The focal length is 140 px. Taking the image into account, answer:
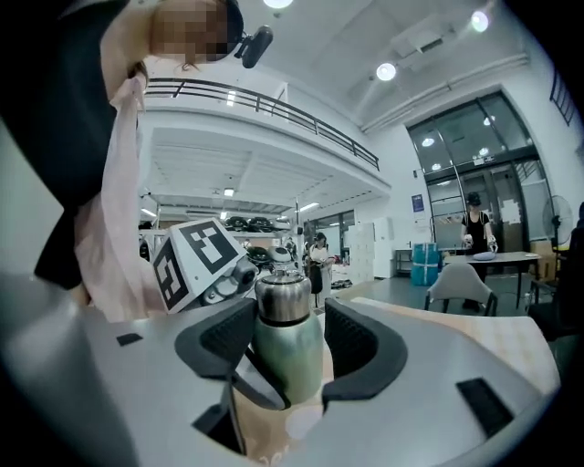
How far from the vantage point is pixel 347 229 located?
16.817 ft

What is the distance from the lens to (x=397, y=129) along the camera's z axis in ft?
10.205

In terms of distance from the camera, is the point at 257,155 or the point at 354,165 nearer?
the point at 257,155

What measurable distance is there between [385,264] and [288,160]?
349.3cm

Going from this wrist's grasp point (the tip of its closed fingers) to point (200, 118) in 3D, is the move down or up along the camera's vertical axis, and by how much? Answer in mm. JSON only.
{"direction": "up", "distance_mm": 1571}

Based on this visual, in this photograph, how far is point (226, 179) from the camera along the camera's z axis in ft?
9.755

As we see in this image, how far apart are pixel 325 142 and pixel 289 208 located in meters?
1.395

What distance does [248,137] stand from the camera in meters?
1.660

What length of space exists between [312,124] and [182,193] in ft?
9.176

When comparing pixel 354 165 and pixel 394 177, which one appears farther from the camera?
pixel 394 177

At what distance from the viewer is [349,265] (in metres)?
4.351

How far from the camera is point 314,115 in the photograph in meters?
2.867

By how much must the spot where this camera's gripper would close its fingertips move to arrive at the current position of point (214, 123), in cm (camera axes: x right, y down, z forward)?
(-99.7, -151.4, 132.7)

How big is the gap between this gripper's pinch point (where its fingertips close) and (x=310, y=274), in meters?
2.253

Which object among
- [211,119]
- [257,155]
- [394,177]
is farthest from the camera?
[394,177]

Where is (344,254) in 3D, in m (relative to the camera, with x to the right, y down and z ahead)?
(2.151, 0.868, 5.144)

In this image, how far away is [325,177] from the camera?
327.8cm

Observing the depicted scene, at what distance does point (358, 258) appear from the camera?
4.028 meters

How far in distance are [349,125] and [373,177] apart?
2.068m

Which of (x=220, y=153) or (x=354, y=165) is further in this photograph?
(x=354, y=165)

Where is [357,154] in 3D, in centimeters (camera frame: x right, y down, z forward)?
(182.1, -208.3, 320.2)

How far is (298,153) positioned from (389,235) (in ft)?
10.336

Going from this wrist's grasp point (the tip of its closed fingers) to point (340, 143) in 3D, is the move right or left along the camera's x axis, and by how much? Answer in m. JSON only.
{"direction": "right", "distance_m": 1.232}

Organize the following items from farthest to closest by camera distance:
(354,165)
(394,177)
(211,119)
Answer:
(394,177) → (354,165) → (211,119)

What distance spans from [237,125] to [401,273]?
190.30 inches

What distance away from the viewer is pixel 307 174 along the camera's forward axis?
124.05 inches

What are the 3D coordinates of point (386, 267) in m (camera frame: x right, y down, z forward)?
(2.594, 0.960, 3.183)
